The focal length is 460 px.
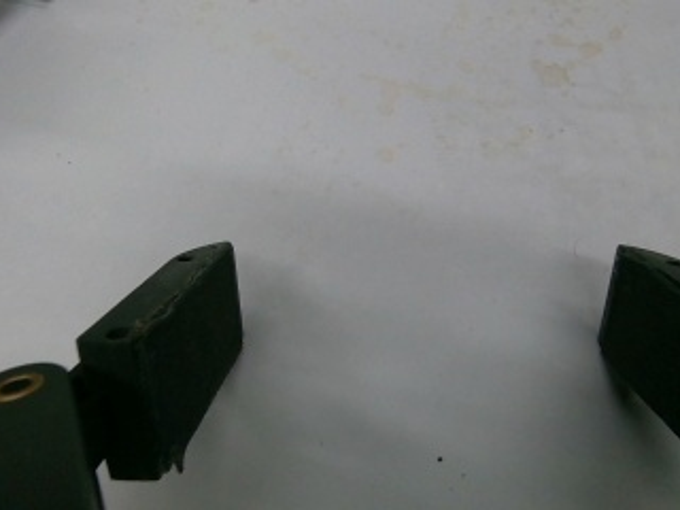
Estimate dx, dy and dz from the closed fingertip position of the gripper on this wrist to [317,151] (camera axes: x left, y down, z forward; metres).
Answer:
(0.025, -0.035, 0.016)

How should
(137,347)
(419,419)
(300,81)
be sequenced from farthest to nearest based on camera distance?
1. (300,81)
2. (419,419)
3. (137,347)

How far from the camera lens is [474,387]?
0.315ft

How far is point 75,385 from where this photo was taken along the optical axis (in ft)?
0.213

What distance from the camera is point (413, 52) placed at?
14.4 cm

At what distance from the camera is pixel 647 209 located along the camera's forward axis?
0.371 ft

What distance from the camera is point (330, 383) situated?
0.099 metres

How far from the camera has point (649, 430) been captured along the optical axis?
0.078 metres

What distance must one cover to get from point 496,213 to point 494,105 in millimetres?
38

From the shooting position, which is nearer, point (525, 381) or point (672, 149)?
point (525, 381)

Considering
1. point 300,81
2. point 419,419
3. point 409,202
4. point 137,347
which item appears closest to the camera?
point 137,347

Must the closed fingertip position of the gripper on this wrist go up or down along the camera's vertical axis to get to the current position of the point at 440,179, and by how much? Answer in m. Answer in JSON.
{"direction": "up", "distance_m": 0.026}

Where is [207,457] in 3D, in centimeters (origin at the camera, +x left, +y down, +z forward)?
(2.6, 4.0, 9.4)

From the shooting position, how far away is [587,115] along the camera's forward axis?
5.05 inches

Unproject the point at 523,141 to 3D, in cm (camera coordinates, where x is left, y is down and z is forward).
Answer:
(-5.2, -3.2, 12.5)

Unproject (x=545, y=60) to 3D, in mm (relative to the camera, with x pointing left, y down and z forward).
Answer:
(-64, -61, 139)

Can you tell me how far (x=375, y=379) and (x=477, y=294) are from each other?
0.101 ft

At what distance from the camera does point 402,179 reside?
0.399 feet

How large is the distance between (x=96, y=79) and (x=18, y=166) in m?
0.035

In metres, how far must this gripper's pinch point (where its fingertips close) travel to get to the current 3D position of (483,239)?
0.020

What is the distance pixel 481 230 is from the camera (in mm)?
113

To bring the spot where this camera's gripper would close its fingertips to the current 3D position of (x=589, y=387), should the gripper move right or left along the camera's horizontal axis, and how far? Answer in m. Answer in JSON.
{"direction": "right", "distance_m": 0.029}

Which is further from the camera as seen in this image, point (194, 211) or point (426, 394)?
point (194, 211)

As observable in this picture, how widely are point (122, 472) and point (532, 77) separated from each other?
0.463 feet

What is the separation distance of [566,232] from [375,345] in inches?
2.21

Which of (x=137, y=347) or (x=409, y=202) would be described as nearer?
(x=137, y=347)

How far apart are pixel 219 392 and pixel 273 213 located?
0.045 m
